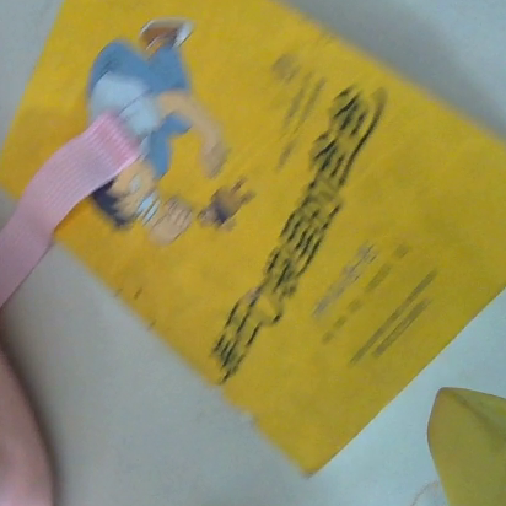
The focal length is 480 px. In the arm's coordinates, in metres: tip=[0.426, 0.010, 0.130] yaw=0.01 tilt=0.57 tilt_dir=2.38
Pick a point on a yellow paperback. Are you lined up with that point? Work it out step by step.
Yellow paperback: at (300, 226)
Spot straight below the gripper: (314, 307)
Error right in the picture ≈ -0.006 m
Error up in the picture ≈ 0.031 m
Picture right, in the arm's axes = (cos(yaw), sin(yaw)) = (cos(0.01), sin(0.01)) = (1.000, 0.010)
Picture up, in the arm's axes = (-sin(yaw), cos(yaw)) = (-0.010, 1.000)
Move = error right × picture right + error up × picture up = -0.006 × (1.000, 0.010) + 0.031 × (-0.010, 1.000) = (-0.006, 0.031) m
Target = tip + move = (0.426, 0.010) + (-0.006, 0.031) = (0.420, 0.041) m
Distance to move = √((-0.006)² + 0.031²) = 0.032 m
Lined up (within 0.02 m)? 0.032 ≥ 0.02, so no
